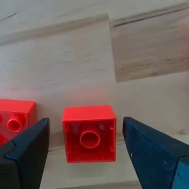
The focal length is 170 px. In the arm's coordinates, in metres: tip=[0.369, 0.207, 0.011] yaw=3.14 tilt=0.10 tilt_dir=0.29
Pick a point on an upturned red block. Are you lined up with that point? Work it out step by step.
Upturned red block: at (88, 133)
Where the gripper would land: (88, 124)
Offset right in the image ≈ 0.000 m
Offset up in the image ≈ -0.003 m
Image right, in the arm's axes = (cos(yaw), sin(yaw)) = (cos(3.14), sin(3.14)) = (-1.000, 0.002)
Image up, in the arm's axes = (-sin(yaw), cos(yaw)) = (-0.002, -1.000)
Move = offset right · image right + offset up · image up = 0.000 · (-1.000, 0.002) + (-0.003) · (-0.002, -1.000) = (0.000, 0.003) m
Goal = tip + move = (0.369, 0.207) + (0.000, 0.003) = (0.369, 0.210) m
Length of the move = √(0.000² + 0.003²) = 0.003 m
Lined up (within 0.02 m)? 0.003 < 0.02, so yes
